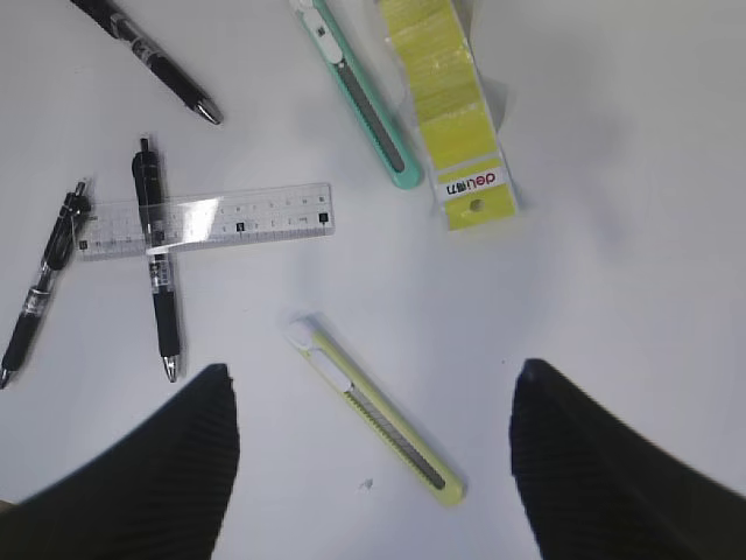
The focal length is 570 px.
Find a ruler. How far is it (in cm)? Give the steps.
Pixel: (286, 212)
Endpoints: (201, 197), (206, 248)
Apparent span = sqrt((206 - 201)^2 + (248 - 197)^2) = 51 px
Actual span: about 3.0 cm
Distance = focal length * actual span / apparent span = 570 * 3.0 / 51 = 33.5 cm
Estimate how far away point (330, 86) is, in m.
0.322
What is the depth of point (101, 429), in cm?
36.7
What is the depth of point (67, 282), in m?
0.371
